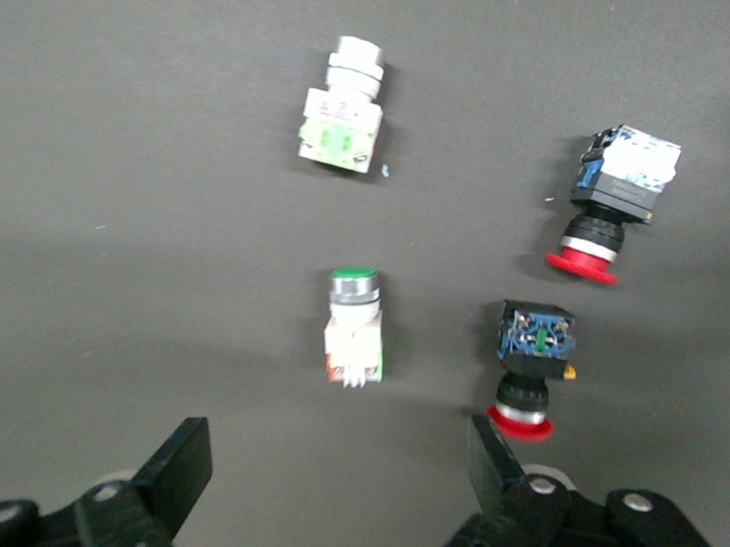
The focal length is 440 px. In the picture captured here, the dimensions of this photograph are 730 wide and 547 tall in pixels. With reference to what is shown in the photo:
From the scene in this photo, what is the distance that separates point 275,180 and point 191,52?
8.4 centimetres

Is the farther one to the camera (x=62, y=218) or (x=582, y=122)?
(x=62, y=218)

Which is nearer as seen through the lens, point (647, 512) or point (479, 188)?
point (647, 512)

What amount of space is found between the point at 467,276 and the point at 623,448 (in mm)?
155

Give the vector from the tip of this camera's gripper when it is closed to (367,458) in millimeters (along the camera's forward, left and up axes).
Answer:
(133, -10, -59)

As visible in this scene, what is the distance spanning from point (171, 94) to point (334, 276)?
0.464 ft

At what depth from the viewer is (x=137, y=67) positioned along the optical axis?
25.0cm

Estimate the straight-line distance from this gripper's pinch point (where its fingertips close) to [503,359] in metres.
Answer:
0.124

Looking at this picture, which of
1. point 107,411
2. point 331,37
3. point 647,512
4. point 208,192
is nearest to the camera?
point 647,512

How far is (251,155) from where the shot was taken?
0.258m

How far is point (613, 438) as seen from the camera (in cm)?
28.3

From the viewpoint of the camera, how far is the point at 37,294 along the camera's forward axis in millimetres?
284

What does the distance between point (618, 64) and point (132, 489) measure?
0.938 feet

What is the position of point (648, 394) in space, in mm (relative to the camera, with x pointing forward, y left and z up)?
(276, -176, -73)

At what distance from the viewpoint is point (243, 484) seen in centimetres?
30.7

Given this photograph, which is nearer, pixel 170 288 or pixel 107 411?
pixel 170 288

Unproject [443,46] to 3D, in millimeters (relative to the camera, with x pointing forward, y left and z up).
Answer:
(239, -41, 127)

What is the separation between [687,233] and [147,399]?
353 millimetres

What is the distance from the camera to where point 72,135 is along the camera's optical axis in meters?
0.261

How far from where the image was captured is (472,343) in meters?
0.275

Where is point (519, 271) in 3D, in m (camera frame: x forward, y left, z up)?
(0.264, -0.090, 0.004)

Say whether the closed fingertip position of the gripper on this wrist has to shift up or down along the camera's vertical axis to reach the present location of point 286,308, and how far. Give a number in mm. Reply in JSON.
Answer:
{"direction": "up", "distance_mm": 44}

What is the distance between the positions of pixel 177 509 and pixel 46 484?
275mm

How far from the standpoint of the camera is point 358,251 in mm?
267

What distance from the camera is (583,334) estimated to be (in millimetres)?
270

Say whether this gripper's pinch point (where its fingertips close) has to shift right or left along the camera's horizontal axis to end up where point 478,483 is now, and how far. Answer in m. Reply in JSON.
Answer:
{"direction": "right", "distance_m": 0.044}

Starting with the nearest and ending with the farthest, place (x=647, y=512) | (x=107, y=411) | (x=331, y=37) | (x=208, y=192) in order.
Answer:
(x=647, y=512) < (x=331, y=37) < (x=208, y=192) < (x=107, y=411)
